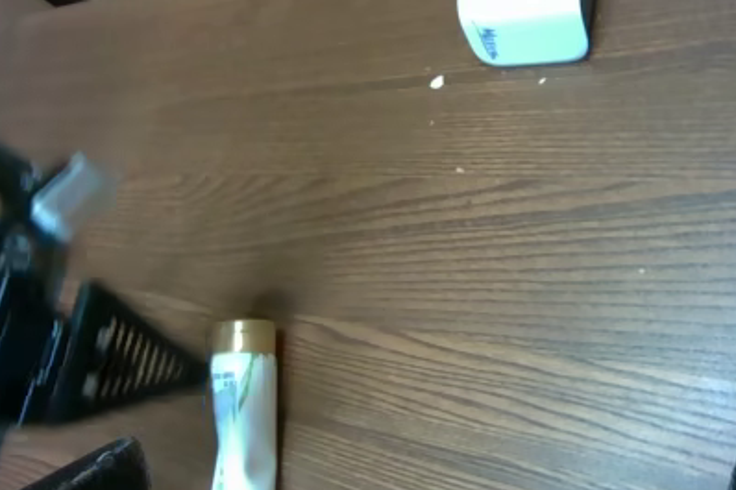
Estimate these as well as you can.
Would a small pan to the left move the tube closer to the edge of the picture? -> No
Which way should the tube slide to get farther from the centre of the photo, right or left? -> Left
